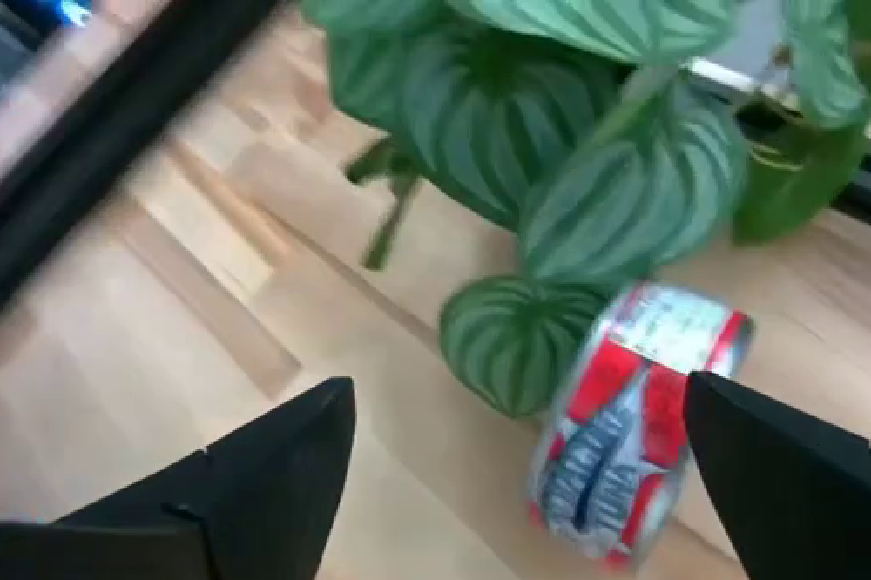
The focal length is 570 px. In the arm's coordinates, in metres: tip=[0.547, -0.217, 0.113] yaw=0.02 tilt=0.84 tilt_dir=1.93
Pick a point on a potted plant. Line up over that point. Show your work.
Potted plant: pixel (624, 157)
Where the gripper would land: (571, 441)
Offset right in the image: about 0.020 m
Offset up in the image: about 0.073 m
Image right, in the arm's axes = (cos(yaw), sin(yaw)) = (cos(0.02), sin(0.02)) = (1.000, 0.020)
Image up, in the arm's axes = (-sin(yaw), cos(yaw)) = (-0.020, 1.000)
Move = offset right * image right + offset up * image up = 0.020 * (1.000, 0.020) + 0.073 * (-0.020, 1.000) = (0.019, 0.073) m
Goal = tip + move = (0.547, -0.217) + (0.019, 0.073) = (0.566, -0.144) m
Distance to move = sqrt(0.019^2 + 0.073^2) = 0.075 m
Already lined up (within 0.02 m)? 0.075 >= 0.02, so no
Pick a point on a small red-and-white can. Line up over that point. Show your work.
Small red-and-white can: pixel (633, 427)
Where the gripper would land: (571, 441)
Offset right in the image: about 0.014 m
Offset up in the image: about 0.002 m
Image right, in the arm's axes = (cos(yaw), sin(yaw)) = (cos(0.02), sin(0.02)) = (1.000, 0.020)
Image up, in the arm's axes = (-sin(yaw), cos(yaw)) = (-0.020, 1.000)
Move = offset right * image right + offset up * image up = 0.014 * (1.000, 0.020) + 0.002 * (-0.020, 1.000) = (0.014, 0.002) m
Goal = tip + move = (0.547, -0.217) + (0.014, 0.002) = (0.561, -0.215) m
Distance to move = sqrt(0.014^2 + 0.002^2) = 0.014 m
Already lined up (within 0.02 m)? 0.014 < 0.02, so yes
